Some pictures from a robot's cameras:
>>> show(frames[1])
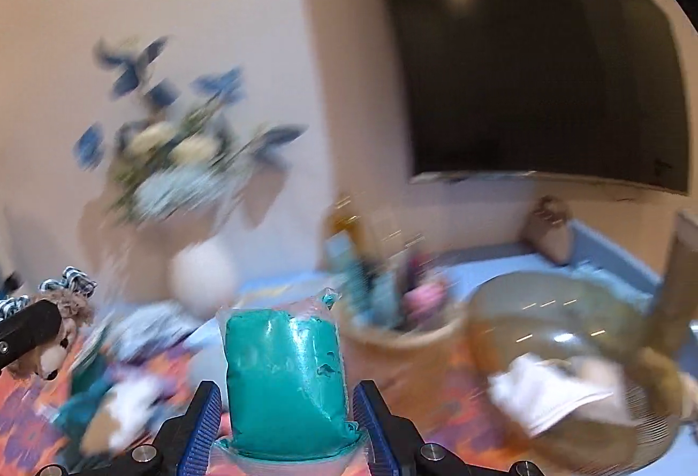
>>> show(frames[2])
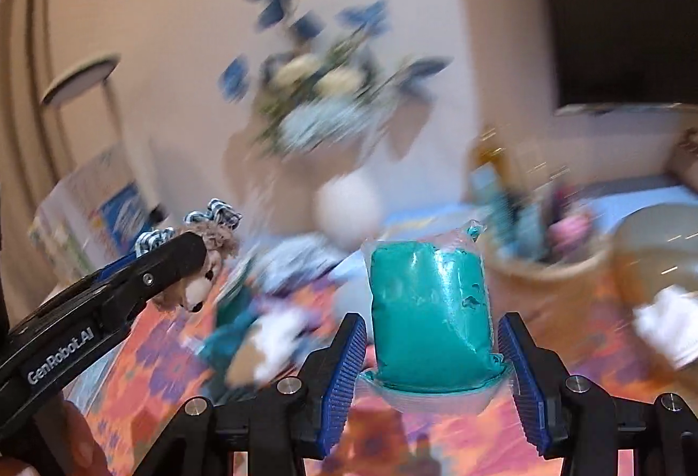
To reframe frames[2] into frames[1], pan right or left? right
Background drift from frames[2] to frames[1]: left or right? left
